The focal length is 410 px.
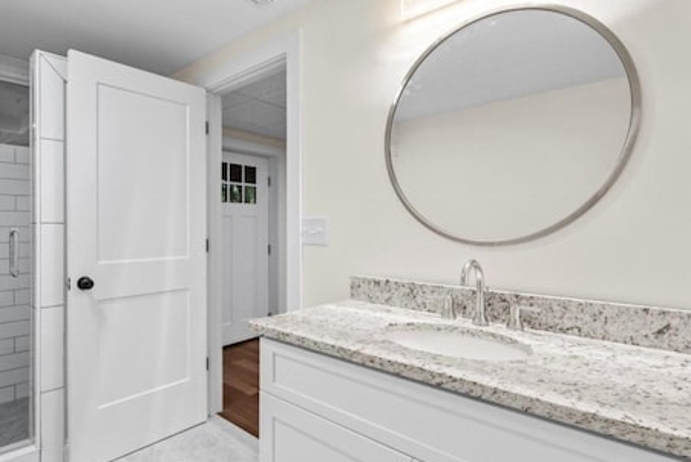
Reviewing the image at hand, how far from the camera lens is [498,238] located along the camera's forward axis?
1397mm

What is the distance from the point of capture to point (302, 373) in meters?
1.16

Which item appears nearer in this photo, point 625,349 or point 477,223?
point 625,349

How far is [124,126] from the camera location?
2026mm

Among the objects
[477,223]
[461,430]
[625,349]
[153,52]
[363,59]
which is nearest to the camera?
[461,430]

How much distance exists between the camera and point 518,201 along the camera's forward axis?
1370 mm

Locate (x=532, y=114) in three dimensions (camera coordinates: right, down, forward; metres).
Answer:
(0.57, -0.36, 1.35)

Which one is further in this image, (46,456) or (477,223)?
(46,456)

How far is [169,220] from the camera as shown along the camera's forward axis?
2229 millimetres

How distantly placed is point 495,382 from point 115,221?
1.91m

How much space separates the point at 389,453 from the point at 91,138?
1914 millimetres

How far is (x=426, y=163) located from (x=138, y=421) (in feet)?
6.45

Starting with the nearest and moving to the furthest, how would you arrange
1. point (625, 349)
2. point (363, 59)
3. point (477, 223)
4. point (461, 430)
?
point (461, 430) → point (625, 349) → point (477, 223) → point (363, 59)

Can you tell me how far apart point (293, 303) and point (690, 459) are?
148 cm

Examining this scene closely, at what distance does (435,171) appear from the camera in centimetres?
153

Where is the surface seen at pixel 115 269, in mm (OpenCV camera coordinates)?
(-1199, 199, 1983)

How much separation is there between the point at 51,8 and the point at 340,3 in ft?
4.53

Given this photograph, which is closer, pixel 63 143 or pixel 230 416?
pixel 63 143

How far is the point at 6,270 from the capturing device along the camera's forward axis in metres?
2.33

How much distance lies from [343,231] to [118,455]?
1.66 meters

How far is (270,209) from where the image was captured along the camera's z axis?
14.2 ft

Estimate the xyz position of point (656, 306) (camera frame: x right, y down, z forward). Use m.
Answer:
(0.79, 0.19, 1.17)

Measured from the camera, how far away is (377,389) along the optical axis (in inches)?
39.7
